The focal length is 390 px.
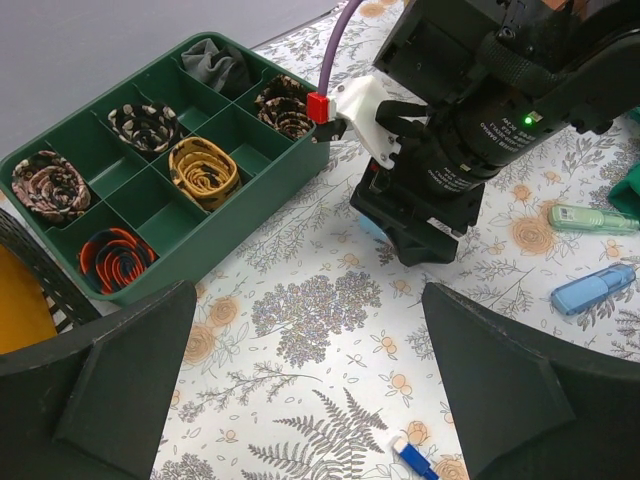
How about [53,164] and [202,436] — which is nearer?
[202,436]

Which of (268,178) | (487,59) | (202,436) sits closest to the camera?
(487,59)

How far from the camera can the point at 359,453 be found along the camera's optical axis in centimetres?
32.7

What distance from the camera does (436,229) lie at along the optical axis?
32.7 cm

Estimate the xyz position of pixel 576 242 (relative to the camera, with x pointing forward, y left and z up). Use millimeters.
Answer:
(405, -276, 1)

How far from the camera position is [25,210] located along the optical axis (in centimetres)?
38.0

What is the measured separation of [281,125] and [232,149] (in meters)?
0.08

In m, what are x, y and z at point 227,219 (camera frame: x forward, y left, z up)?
(0.379, 0.082, 0.023)

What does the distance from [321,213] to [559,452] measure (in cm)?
38.6

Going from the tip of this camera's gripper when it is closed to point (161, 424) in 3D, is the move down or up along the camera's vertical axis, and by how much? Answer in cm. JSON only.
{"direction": "down", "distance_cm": 3.8}

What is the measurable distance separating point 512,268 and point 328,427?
9.42 inches

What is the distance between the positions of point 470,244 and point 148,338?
372 millimetres

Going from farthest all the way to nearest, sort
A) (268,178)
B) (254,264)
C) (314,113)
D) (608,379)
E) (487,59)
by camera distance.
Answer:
(254,264), (268,178), (314,113), (487,59), (608,379)

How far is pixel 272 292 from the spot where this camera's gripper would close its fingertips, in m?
0.26

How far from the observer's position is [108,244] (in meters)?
0.38

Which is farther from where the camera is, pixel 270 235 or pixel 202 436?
pixel 270 235

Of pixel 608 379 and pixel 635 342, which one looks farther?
pixel 635 342

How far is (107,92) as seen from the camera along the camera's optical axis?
0.45 m

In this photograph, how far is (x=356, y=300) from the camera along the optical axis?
1.291ft

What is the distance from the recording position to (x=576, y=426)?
6.4 centimetres

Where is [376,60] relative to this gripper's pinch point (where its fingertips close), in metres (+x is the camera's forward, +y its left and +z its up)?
(0.088, -0.041, 0.129)

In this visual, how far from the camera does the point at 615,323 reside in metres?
0.36

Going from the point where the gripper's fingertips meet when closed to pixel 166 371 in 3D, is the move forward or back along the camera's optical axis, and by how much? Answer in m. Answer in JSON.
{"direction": "back", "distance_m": 0.026}

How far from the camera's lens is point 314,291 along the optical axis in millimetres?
402

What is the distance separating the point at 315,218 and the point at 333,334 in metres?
0.14

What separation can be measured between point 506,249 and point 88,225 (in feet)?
1.41

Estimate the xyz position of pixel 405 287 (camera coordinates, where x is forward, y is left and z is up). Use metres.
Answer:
(0.396, -0.094, -0.044)
